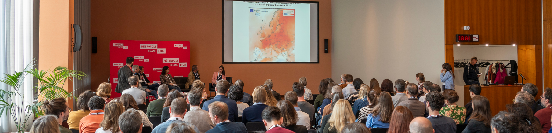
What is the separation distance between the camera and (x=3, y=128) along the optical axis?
4291 mm

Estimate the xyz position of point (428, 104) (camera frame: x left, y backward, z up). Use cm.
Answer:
(-140, -337, -35)

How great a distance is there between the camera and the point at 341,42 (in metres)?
11.2

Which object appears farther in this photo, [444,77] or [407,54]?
[407,54]

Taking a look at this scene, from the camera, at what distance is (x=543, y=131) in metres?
3.67

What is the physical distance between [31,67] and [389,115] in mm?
4724

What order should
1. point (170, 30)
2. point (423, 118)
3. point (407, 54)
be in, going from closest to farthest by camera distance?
1. point (423, 118)
2. point (407, 54)
3. point (170, 30)

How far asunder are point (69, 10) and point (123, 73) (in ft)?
5.38

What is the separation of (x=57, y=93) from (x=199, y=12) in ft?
19.7

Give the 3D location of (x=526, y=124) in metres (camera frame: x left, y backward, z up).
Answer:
(-1.90, -2.79, -0.44)

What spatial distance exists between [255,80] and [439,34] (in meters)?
5.47

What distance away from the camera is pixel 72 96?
6792 mm

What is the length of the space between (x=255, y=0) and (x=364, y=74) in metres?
3.77

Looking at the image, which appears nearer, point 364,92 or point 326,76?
point 364,92

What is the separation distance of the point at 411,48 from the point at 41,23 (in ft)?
23.5

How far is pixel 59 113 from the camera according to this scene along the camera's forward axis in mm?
3246

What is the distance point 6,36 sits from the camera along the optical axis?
423 cm

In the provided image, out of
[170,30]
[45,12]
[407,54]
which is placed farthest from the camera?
[170,30]

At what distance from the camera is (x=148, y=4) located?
403 inches

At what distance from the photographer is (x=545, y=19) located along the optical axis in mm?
7622

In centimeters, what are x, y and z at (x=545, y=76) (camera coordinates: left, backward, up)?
(-562, -768, -20)

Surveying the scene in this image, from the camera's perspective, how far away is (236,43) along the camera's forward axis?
35.5ft

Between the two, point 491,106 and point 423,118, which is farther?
point 491,106
